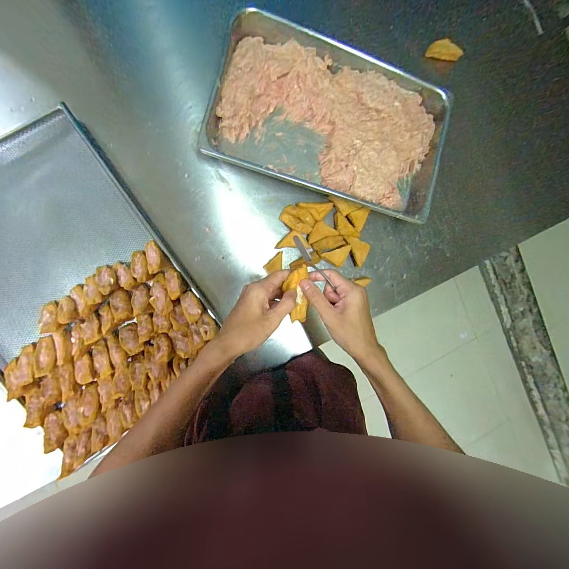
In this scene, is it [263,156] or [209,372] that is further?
[263,156]

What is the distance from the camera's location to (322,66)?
2.045ft

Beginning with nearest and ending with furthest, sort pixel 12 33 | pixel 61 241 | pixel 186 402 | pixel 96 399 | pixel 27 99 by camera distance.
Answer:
1. pixel 186 402
2. pixel 96 399
3. pixel 61 241
4. pixel 12 33
5. pixel 27 99

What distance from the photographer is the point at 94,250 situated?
63.9cm

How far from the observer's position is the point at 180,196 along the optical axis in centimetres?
60.6

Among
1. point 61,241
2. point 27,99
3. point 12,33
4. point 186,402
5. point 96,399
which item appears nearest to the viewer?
point 186,402

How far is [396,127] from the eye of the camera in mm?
645

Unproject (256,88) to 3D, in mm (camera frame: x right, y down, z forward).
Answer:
(-62, -428, 579)

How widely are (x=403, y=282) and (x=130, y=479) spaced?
66.9cm

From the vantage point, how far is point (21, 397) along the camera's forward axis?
21.58 inches

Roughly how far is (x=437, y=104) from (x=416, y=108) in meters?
0.063

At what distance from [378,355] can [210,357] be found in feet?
0.755

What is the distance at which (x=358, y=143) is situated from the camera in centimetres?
62.3

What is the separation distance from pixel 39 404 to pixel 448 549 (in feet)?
2.357

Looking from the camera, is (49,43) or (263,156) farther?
(49,43)

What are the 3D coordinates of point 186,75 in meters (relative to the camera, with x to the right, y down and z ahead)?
(-0.392, -0.840, 1.068)

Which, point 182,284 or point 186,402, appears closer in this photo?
point 186,402

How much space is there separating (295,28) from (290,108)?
15.5 cm

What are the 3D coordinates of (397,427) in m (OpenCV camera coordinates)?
(0.157, 0.200, 0.372)

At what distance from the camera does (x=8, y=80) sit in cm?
97.8

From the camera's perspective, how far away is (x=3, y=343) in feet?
1.801

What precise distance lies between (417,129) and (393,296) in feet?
1.339

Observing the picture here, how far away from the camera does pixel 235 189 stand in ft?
2.074
